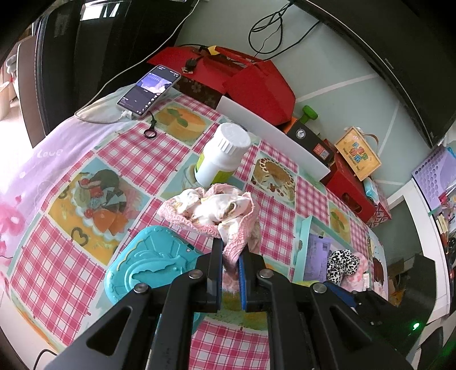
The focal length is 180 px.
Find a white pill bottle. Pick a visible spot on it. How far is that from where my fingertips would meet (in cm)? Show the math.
Where the fingertips would meet: at (227, 241), depth: about 13.1 cm
White pill bottle: at (222, 154), depth: about 22.5 cm
Ahead = object depth - fingertip depth = 22.5 - 13.1 = 9.4 cm
Right of the fingertips: about -0.6 cm
Down from the fingertips: about -8.9 cm
Total distance = sqrt(ahead^2 + right^2 + down^2) = sqrt(9.4^2 + (-0.6)^2 + (-8.9)^2) = 13.0 cm
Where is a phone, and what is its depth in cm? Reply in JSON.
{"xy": [140, 98], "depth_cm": 29.5}
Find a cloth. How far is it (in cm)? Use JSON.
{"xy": [342, 262], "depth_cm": 26.7}
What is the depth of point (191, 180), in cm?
27.9
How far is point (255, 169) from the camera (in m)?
0.364
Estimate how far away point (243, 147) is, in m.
0.217
